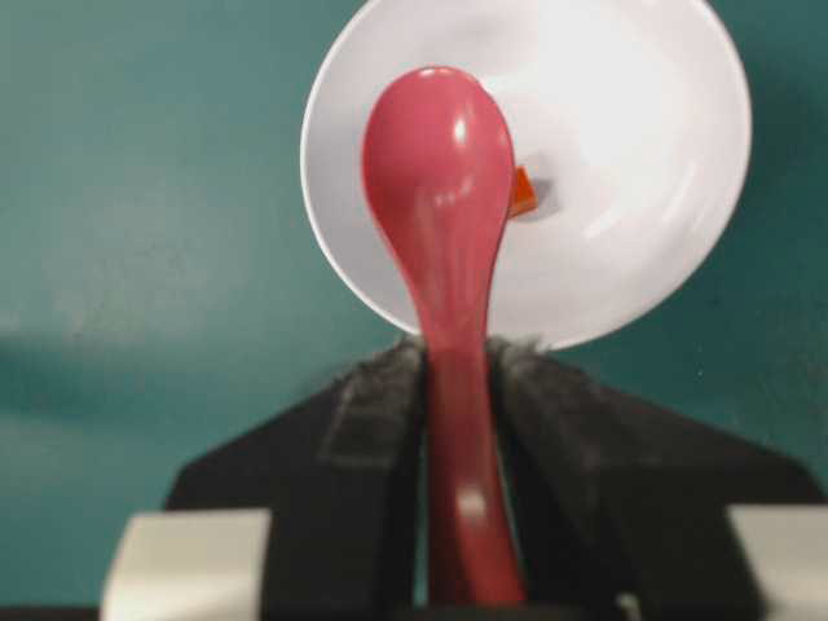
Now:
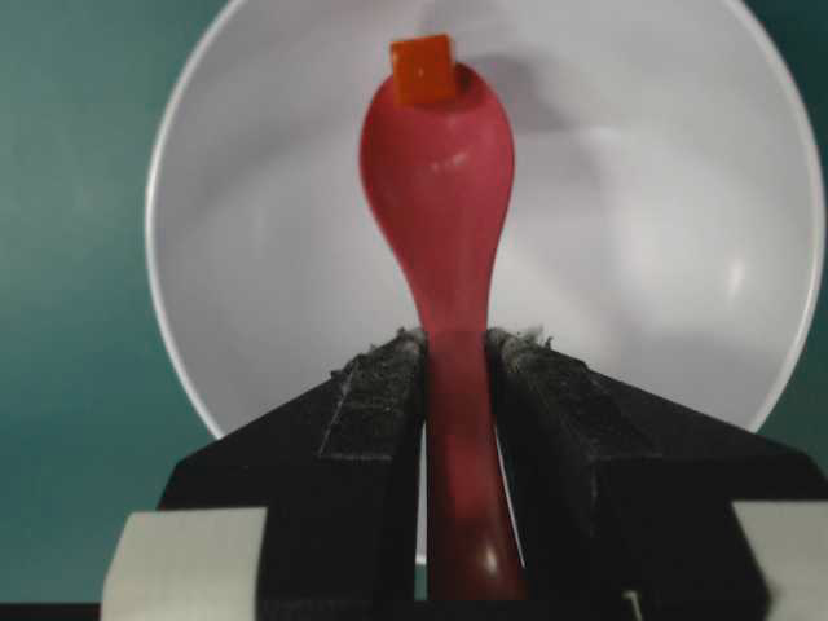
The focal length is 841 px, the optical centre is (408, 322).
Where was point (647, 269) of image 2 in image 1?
[644, 185]
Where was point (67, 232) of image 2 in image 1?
[226, 193]
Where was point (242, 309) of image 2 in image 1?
[353, 198]
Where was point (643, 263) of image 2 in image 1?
[642, 182]
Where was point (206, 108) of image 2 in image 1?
[345, 55]
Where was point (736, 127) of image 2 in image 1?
[696, 66]
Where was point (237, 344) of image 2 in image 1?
[348, 216]
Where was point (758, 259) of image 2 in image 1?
[714, 144]
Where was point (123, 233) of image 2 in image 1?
[266, 192]
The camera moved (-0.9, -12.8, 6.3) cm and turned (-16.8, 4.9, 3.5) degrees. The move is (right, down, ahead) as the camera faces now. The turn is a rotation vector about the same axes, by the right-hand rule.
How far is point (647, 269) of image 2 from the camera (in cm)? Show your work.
Same point in image 1: (644, 185)
Lens distortion: small
With the camera's turn undone = (644, 185) rotated by (16.8, -4.9, -3.5) degrees = (570, -97)
Parallax in y = -97 − 269 = -366 px
Pixels from centre = -97 − 322 = -419 px
Depth = (focal length × move down − pixels from centre × move ahead) / parallax = (841 × (-12.8) − (-419) × 6.3) / (-366) = (-10764.8 − (-2639.7)) / (-366) = -8125.1 / (-366) = 22.2 cm
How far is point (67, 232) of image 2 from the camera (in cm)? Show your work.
Same point in image 1: (226, 193)
Lens distortion: small
With the camera's turn undone = (226, 193) rotated by (16.8, -4.9, -3.5) degrees = (111, -71)
Parallax in y = -71 − 232 = -303 px
Pixels from centre = -71 − 322 = -393 px
Depth = (focal length × move down − pixels from centre × move ahead) / parallax = (841 × (-12.8) − (-393) × 6.3) / (-303) = (-10764.8 − (-2475.9)) / (-303) = -8288.9 / (-303) = 27.4 cm
